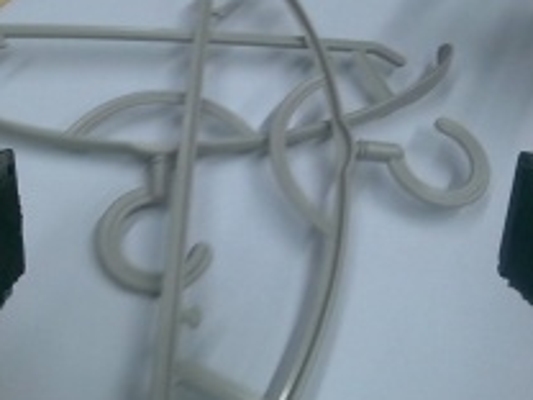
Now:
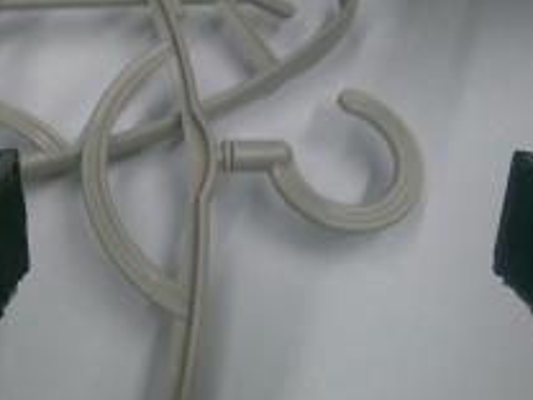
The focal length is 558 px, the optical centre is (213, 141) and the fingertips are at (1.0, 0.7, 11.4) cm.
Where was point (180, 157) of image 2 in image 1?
[328, 148]
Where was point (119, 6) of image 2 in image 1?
[282, 47]
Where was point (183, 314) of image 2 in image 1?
[333, 236]
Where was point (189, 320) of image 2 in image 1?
[338, 241]
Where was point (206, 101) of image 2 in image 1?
[348, 114]
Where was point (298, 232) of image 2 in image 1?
[403, 203]
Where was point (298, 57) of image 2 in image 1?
[408, 93]
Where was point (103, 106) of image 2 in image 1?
[281, 111]
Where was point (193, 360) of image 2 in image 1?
[339, 268]
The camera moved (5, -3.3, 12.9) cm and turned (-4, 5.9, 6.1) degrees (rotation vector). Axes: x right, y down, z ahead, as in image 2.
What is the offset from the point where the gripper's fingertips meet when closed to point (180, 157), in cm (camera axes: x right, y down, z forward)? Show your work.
Same point in image 1: (328, 148)
Lens distortion: small
With the camera's turn undone = (328, 148) rotated by (4, -5.9, -6.1) degrees = (267, 100)
Shift in x = 267 - 180 = 87 px
Pixels from centre = 267 - 213 = 54 px
Depth = (focal length * move right - pixels from centre * move ahead) / shift = (558 * 5 - 54 * 12.9) / 87 = (2790 - 696.6) / 87 = 2093.4 / 87 = 24.1 cm
Right of the camera = (x - centre x) * depth / focal length = (180 - 213) * 24.1 / 558 = -1.4 cm
Down from the camera = (y - centre y) * depth / focal length = (157 - 141) * 24.1 / 558 = 0.7 cm
Offset = (right, down, depth) - fingertips = (-1.4, 0.7, 24.1) - (1.0, 0.7, 11.4) = (-2.4, 0.0, 12.7) cm
If I closed now, would that point be between the fingertips? no
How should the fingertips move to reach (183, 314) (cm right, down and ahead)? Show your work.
Same point in image 1: (333, 236)
Lens distortion: small
With the camera's turn undone = (333, 236) rotated by (4, -5.9, -6.1) degrees = (280, 185)
Shift in y = 185 - 314 = -129 px
Pixels from centre = 185 - 141 = 44 px
Depth = (focal length * move down - pixels from centre * move ahead) / shift = (558 * (-3.3) - 44 * 12.9) / (-129) = (-1841.4 - 567.6) / (-129) = -2409 / (-129) = 18.7 cm
Right of the camera = (x - centre x) * depth / focal length = (183 - 213) * 18.7 / 558 = -1.0 cm
Down from the camera = (y - centre y) * depth / focal length = (314 - 141) * 18.7 / 558 = 5.8 cm
Offset = (right, down, depth) - fingertips = (-1.0, 5.8, 18.7) - (1.0, 0.7, 11.4) = (-2.0, 5.1, 7.3) cm
If I closed now, would that point be between the fingertips? no
